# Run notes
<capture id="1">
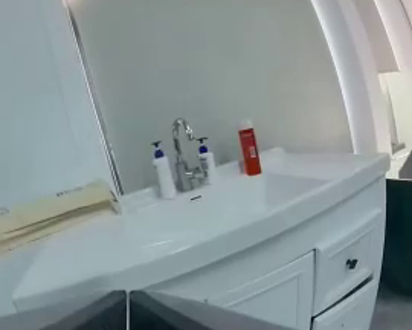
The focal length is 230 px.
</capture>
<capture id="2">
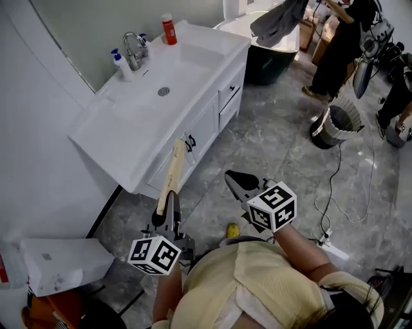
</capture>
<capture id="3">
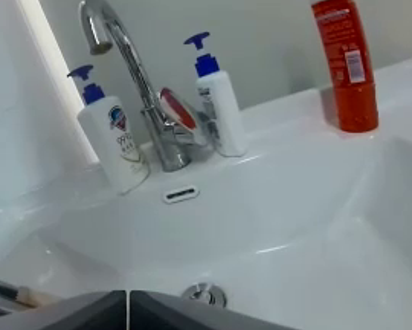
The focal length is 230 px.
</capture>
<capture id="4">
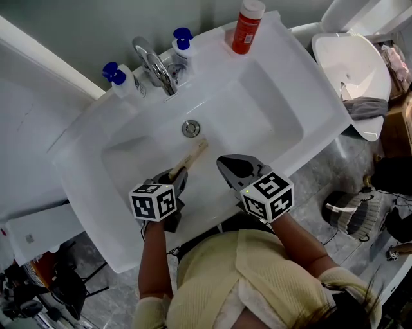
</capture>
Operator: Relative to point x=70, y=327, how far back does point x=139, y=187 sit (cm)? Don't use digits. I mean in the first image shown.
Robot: ninety-one centimetres
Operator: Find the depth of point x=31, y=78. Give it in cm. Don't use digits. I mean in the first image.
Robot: sixty-five centimetres
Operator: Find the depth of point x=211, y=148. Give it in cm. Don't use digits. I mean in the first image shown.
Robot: one hundred twelve centimetres
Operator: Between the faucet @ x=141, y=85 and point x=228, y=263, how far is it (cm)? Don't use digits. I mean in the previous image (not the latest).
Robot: twenty-nine centimetres
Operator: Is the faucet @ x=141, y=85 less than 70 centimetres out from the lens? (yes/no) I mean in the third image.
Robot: yes
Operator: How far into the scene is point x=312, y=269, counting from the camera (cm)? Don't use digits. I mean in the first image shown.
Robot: fifty-five centimetres
